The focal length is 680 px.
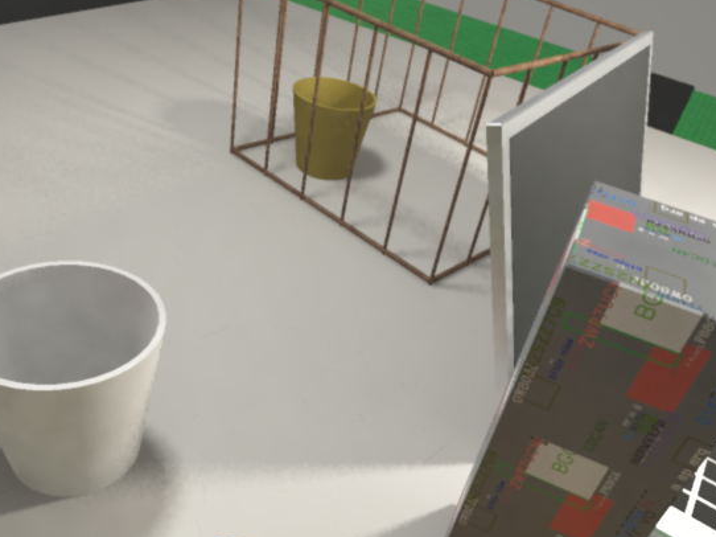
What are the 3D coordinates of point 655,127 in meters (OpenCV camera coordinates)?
(0.725, -0.340, 1.673)

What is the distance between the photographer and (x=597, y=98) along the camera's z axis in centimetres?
44.6

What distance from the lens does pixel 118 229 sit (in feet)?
1.740

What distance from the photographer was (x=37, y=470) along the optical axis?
31.5cm

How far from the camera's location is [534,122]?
13.99 inches

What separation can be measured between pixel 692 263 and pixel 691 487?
23.4 centimetres

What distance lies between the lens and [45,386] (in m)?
0.274

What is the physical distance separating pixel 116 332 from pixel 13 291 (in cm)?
5.3

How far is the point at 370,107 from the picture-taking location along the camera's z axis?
0.624 m

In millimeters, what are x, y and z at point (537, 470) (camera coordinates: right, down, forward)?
(66, 74, 245)

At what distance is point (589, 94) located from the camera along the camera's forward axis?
0.430m

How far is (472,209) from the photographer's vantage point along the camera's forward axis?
660 millimetres

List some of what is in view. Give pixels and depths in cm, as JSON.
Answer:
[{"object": "cup", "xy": [56, 347], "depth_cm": 35.8}, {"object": "box", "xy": [607, 415], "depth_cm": 22.2}]
